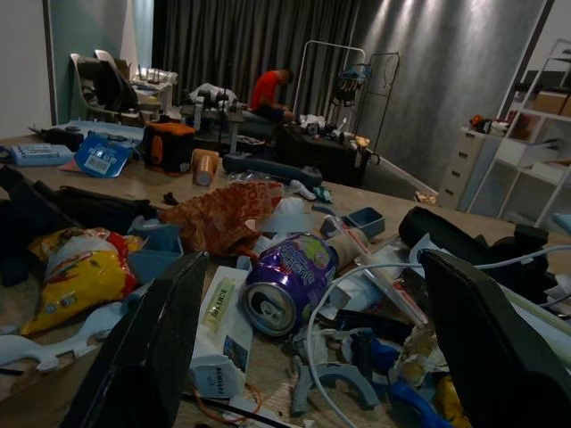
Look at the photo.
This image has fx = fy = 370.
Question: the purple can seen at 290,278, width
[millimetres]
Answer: ~67 millimetres.

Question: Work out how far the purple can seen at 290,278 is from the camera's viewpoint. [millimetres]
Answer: ~322 millimetres.

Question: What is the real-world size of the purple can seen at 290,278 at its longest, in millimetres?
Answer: ~108 millimetres.

